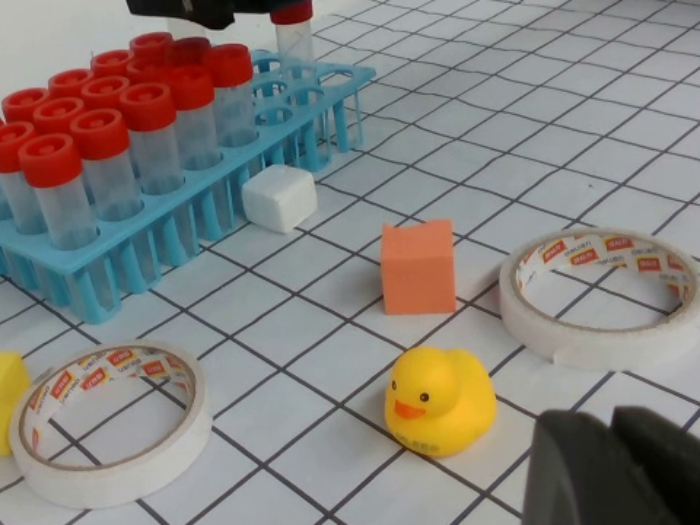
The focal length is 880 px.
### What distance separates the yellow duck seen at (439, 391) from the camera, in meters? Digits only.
0.376

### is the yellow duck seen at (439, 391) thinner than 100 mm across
yep

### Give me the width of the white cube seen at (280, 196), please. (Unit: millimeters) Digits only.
48

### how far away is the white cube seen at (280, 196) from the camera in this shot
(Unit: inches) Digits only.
21.5

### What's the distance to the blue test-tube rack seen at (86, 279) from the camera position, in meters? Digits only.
0.486

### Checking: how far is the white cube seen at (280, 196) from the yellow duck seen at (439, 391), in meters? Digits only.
0.203

